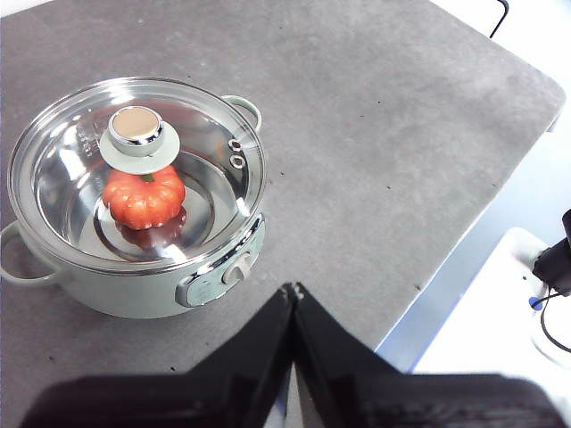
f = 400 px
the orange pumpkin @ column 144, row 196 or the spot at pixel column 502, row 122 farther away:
spot at pixel column 502, row 122
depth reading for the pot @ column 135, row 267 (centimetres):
35.0
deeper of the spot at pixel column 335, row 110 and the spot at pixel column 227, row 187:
spot at pixel column 335, row 110
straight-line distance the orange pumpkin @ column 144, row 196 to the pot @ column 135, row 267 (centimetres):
8.2
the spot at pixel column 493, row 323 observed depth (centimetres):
52.4
